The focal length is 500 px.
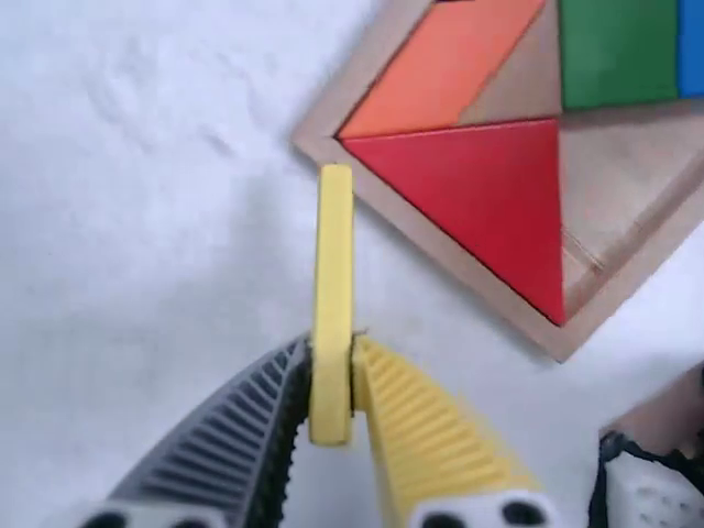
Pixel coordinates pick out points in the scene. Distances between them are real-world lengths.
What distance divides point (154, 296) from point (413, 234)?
0.090 metres

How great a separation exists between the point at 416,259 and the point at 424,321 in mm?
22

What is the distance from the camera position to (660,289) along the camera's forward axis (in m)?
0.175

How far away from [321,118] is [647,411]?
16.1 cm

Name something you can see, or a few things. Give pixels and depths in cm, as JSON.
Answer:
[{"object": "tray", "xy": [429, 234], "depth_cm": 16.9}]

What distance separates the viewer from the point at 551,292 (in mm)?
174

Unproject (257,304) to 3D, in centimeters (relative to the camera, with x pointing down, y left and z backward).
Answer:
(1.6, 2.8, -17.1)

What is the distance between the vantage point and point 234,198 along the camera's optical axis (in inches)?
6.47

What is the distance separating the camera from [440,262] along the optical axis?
17.1cm

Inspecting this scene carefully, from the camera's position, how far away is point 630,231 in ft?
0.563

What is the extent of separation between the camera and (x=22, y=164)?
16.0 cm

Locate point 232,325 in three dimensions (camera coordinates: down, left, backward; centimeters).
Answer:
(2.3, 3.7, -17.2)

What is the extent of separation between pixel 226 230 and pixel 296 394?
2.84 inches

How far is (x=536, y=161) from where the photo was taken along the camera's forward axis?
16.4 cm

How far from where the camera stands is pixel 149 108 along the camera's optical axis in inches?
6.19
